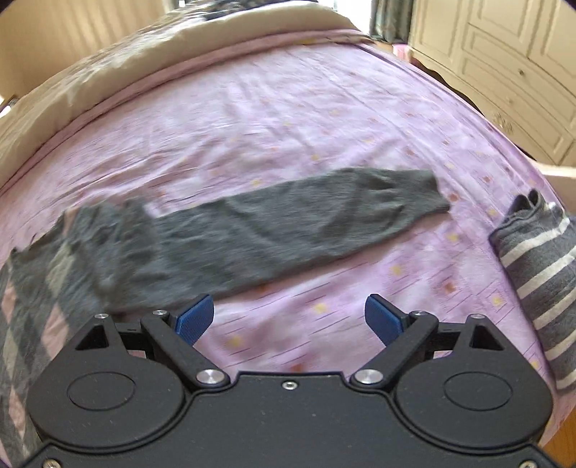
Quick one: depth of pixel x=180, y=163? -> 35.7 centimetres.
For this image, determine the depth of pixel x=361, y=95. -> Roughly 42.4 centimetres.
How far is pixel x=489, y=75 from me, looking through this camera? -> It's 99.1 centimetres away.
Range to pixel x=234, y=410? -> Roughly 4.7 centimetres from the viewpoint.
